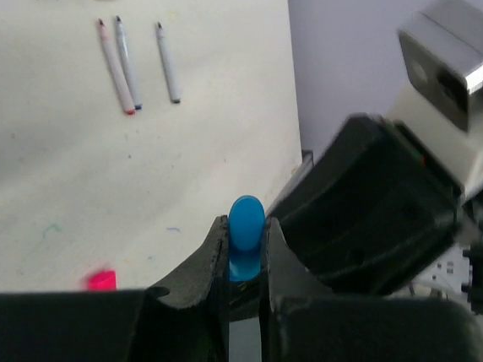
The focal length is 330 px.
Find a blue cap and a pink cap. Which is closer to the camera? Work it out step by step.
Blue cap: pixel (246, 216), depth ≈ 12.9 cm
Pink cap: pixel (104, 281), depth ≈ 30.3 cm
Depths: 12.9 < 30.3
Closer: blue cap
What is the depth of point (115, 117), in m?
0.314
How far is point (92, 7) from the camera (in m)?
0.282
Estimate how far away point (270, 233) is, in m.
0.115
